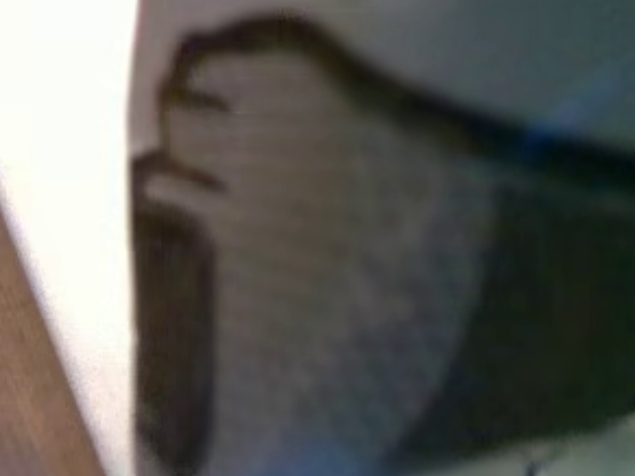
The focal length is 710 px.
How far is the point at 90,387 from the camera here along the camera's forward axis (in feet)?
1.045

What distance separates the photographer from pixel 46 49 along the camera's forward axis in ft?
1.080

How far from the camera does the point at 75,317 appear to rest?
32.3 centimetres

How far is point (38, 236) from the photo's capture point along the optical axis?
0.333 metres

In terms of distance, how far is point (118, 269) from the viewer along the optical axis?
31.2cm

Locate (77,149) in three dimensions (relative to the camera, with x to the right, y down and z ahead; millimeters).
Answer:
(-98, -36, 322)

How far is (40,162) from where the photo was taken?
13.08 inches

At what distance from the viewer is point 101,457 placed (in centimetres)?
31.1

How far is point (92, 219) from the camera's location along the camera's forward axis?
31.8 centimetres

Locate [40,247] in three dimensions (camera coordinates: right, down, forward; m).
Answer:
(-0.117, 0.005, 0.332)

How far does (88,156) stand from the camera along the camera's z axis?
318 millimetres
